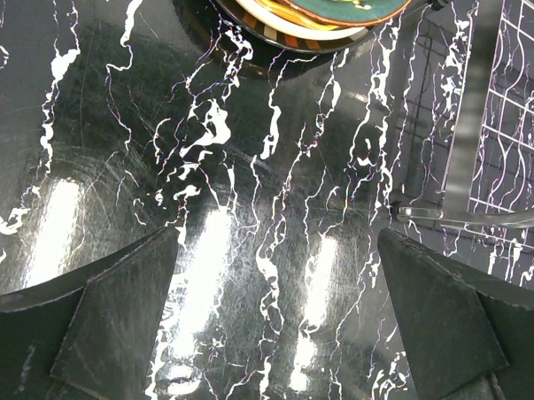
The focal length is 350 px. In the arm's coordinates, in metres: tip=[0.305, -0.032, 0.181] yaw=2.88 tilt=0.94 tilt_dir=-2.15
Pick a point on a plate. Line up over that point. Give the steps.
Plate: pixel (367, 12)
Spot straight below the gripper: (205, 212)
Offset right in the picture ≈ 0.107 m
Offset up in the picture ≈ 0.163 m
Picture right, in the arm's axes = (cos(yaw), sin(yaw)) = (cos(2.88), sin(2.88)) = (-0.966, 0.259)
Picture up, in the arm's axes = (-sin(yaw), cos(yaw)) = (-0.259, -0.966)
Move = offset right × picture right + offset up × picture up = 0.107 × (-0.966, 0.259) + 0.163 × (-0.259, -0.966) = (-0.146, -0.130) m
Target = tip + move = (0.305, -0.032) + (-0.146, -0.130) = (0.159, -0.162) m
Length of the move = √((-0.146)² + (-0.130)²) = 0.195 m
Already lined up (within 0.02 m)? 0.195 ≥ 0.02, so no
